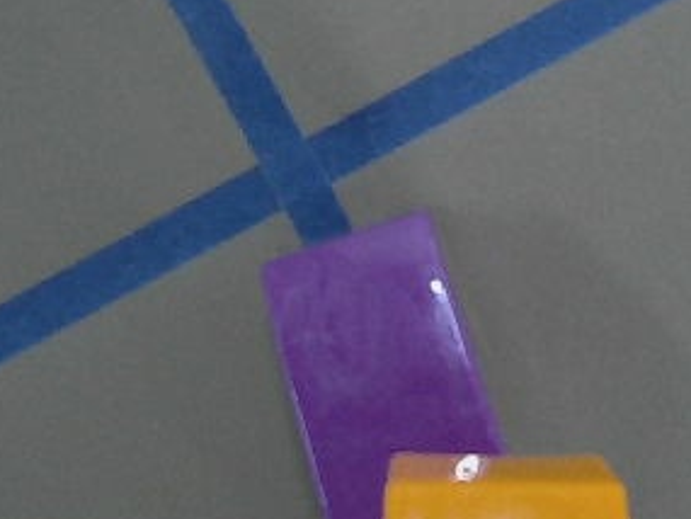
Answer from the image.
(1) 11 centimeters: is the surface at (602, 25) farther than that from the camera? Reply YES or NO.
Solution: YES
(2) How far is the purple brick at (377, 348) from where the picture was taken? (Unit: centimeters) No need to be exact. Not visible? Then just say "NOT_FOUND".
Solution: 19 centimeters
